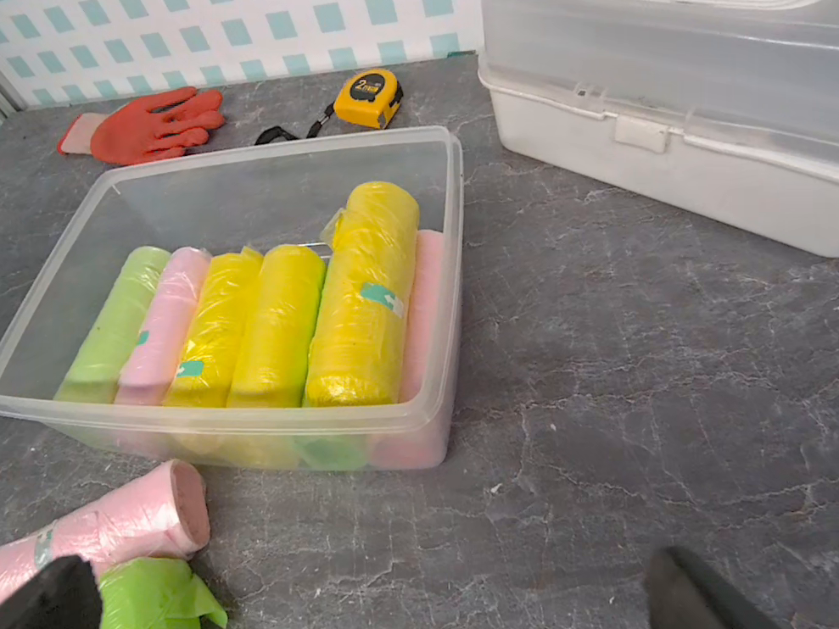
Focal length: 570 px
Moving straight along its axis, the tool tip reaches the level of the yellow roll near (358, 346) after 7 in.
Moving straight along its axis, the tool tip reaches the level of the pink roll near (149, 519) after 7 in.
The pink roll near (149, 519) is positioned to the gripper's left.
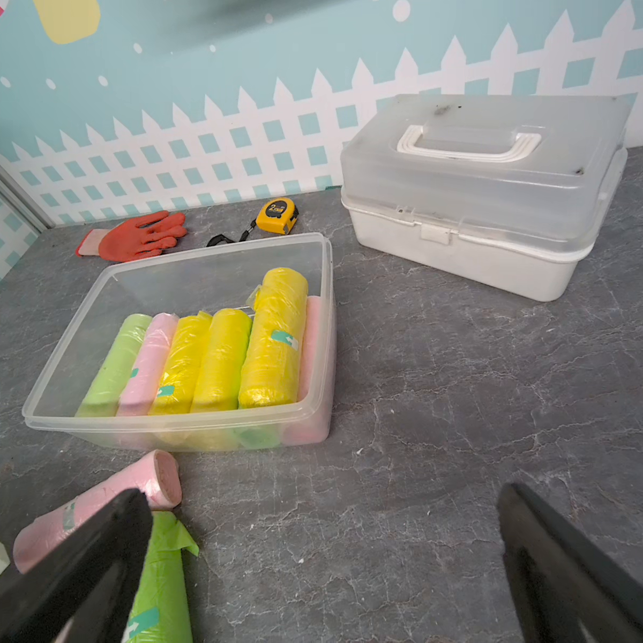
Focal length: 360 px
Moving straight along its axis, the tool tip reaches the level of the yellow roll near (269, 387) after 7 in.
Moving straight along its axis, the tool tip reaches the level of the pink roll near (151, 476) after 6 in.
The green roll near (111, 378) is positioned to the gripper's left.
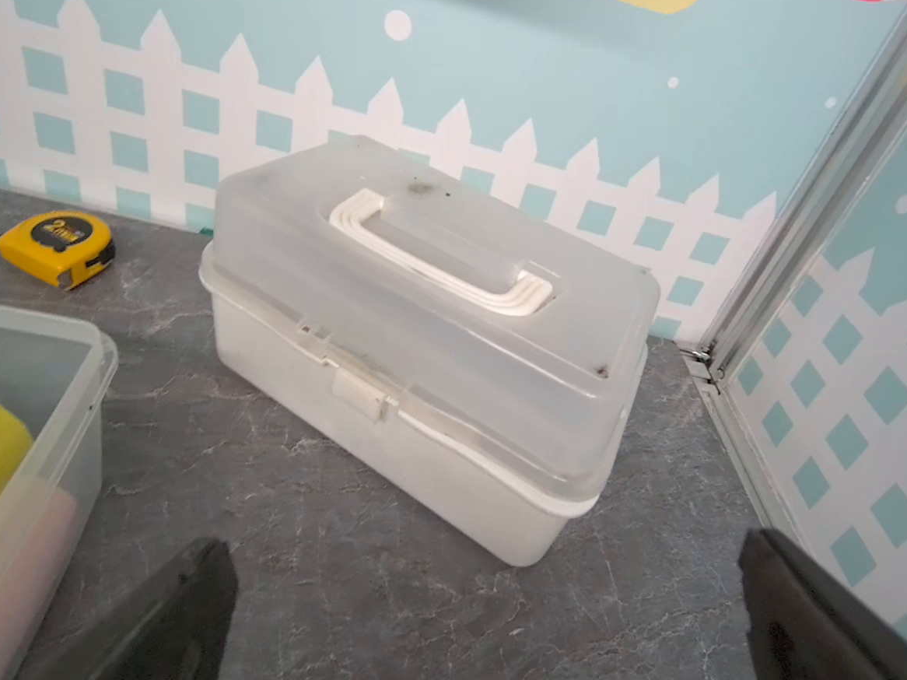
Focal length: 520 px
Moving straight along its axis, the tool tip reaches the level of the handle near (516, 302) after 7 in.
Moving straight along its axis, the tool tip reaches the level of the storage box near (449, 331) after 6 in.
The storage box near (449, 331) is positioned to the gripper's left.
